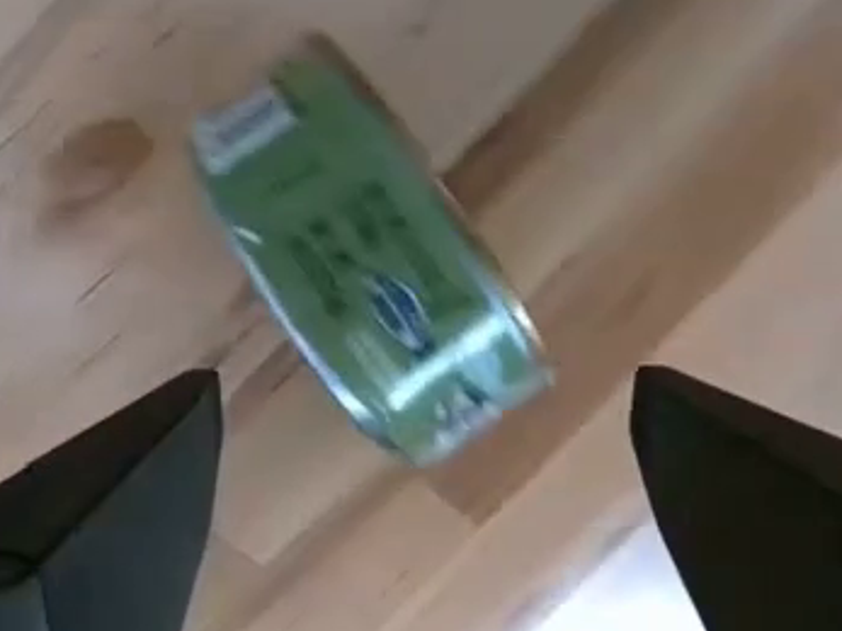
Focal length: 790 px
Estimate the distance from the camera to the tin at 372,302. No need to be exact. Estimated at 5 inches.
